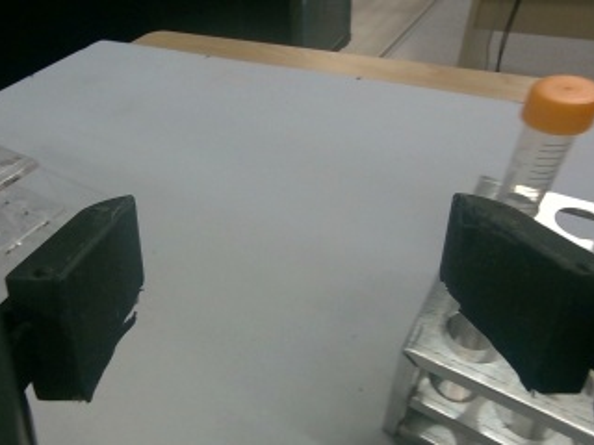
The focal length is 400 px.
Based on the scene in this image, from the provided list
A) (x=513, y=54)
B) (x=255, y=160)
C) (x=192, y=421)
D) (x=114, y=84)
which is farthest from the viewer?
(x=513, y=54)

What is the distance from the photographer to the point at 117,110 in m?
0.413

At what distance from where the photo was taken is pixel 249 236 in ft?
0.894

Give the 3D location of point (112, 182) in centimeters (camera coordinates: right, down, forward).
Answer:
(-15.4, -3.3, 32.4)

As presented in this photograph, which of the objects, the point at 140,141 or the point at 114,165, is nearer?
the point at 114,165

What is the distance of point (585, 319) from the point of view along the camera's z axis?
71mm

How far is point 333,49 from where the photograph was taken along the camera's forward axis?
6.274ft

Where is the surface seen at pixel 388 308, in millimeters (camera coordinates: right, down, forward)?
(50, 48, 228)

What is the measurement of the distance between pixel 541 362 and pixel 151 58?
1.796ft

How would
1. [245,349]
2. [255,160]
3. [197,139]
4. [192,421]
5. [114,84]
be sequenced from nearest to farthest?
[192,421] < [245,349] < [255,160] < [197,139] < [114,84]

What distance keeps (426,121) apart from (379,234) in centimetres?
14.7

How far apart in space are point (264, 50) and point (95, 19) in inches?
29.82

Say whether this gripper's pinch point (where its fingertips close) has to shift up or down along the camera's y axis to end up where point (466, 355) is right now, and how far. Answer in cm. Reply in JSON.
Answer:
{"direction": "down", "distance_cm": 3.5}

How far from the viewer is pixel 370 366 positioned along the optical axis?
204 mm

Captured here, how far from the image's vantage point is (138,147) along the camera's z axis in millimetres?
360

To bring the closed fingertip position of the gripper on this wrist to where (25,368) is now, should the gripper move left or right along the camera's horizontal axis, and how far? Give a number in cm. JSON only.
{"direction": "left", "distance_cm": 4.4}

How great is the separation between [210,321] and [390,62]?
1.319 ft

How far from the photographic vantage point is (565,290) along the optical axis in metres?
0.070

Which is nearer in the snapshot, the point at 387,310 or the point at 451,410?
the point at 451,410

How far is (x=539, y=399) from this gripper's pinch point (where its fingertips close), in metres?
0.083

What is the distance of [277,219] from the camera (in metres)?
0.283

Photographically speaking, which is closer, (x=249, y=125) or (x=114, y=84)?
(x=249, y=125)

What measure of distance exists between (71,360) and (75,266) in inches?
0.64

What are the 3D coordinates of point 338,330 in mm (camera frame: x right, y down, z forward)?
(22, 58, 219)

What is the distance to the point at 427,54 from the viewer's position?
208.0 cm

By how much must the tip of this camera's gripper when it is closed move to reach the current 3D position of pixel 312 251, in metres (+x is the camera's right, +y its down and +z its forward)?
(0.010, 0.012, 0.148)

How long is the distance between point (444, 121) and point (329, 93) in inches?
4.53
